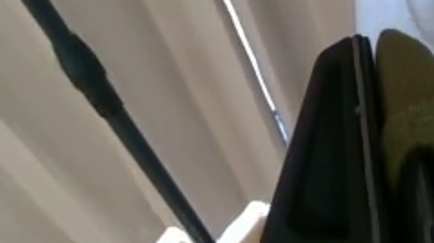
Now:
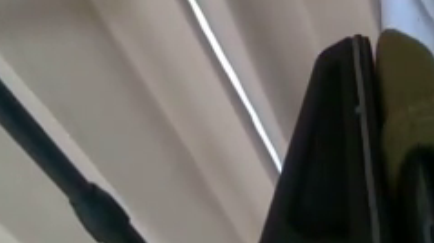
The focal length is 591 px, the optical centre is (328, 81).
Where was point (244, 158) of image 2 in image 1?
[225, 66]
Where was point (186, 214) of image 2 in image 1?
[169, 120]
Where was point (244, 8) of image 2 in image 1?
out of view
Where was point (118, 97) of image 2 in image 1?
out of view
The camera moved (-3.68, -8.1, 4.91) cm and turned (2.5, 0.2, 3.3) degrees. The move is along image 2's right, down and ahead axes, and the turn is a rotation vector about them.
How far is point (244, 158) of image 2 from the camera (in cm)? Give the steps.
Match in image 1: (225, 66)
Lens distortion: small
Without the rotation = (225, 66) rotated by (-2.5, -0.2, -3.3) degrees = (223, 98)
Parallax in y = 98 - 158 = -60 px
Pixels from centre = 98 - 81 = 17 px
Depth = (focal length · move down - pixels from centre · move ahead) / parallax = (591 · (-8.1) - 17 · 4.91) / (-60) = (-4787.1 - 83.47) / (-60) = -4870.57 / (-60) = 81.2 cm
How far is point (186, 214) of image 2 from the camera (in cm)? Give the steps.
Match in image 1: (169, 120)
Lens distortion: small
Without the rotation = (169, 120) rotated by (-2.5, -0.2, -3.3) degrees = (169, 155)
Parallax in y = 155 - 214 = -59 px
Pixels from centre = 155 - 81 = 74 px
Depth = (focal length · move down - pixels from centre · move ahead) / parallax = (591 · (-8.1) - 74 · 4.91) / (-59) = (-4787.1 - 363.34) / (-59) = -5150.44 / (-59) = 87.3 cm
